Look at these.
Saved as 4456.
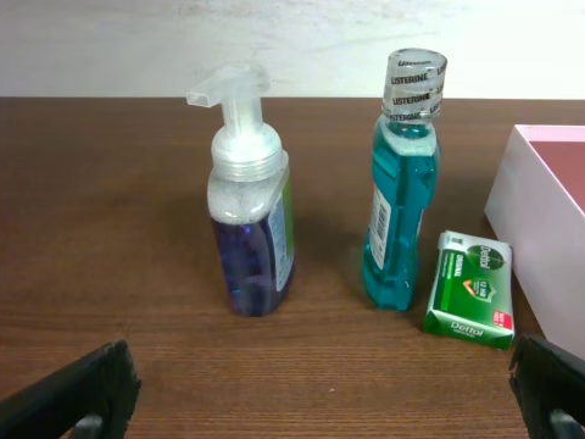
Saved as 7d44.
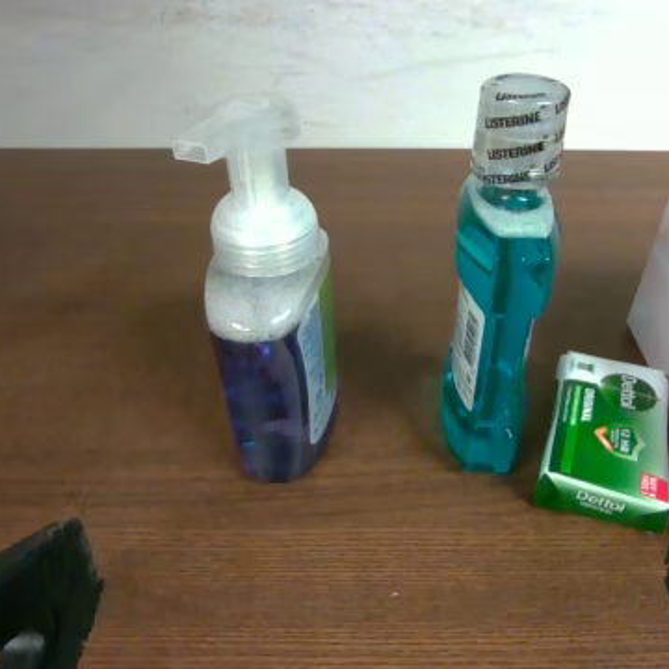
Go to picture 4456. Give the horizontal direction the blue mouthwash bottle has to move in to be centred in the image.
Left.
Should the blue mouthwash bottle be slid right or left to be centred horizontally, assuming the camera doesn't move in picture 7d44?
Left.
